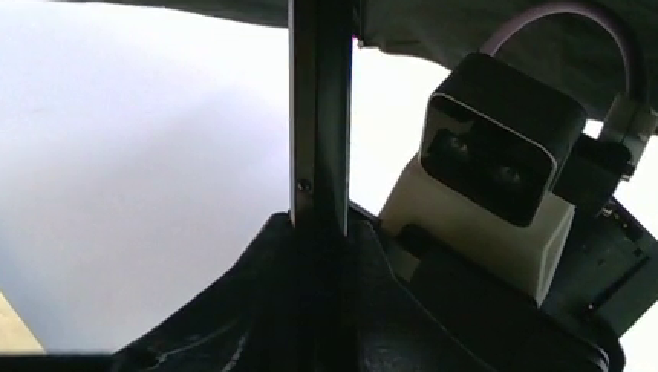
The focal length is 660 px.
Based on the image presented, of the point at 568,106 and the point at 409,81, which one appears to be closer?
the point at 568,106

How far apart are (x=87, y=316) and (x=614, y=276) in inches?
25.01

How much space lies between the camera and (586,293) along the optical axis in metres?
0.268

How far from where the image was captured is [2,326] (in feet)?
2.374

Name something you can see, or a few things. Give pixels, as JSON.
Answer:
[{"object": "umbrella", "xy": [320, 57]}]

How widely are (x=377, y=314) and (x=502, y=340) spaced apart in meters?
0.127

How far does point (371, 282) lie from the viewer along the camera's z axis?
10.3 centimetres

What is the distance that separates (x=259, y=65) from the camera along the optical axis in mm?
708

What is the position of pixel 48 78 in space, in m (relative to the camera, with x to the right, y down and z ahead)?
(-0.316, -0.122, 0.746)

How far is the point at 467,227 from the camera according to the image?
0.219 m

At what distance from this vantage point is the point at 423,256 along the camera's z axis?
222 millimetres

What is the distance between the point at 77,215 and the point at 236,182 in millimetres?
187

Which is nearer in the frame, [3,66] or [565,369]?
[565,369]

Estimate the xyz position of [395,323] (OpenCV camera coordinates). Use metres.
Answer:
(0.009, 0.018, 0.088)

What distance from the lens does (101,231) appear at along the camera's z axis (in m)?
0.749

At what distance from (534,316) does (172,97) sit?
58.5cm

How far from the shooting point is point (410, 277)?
21.9cm

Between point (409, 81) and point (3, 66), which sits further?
point (3, 66)
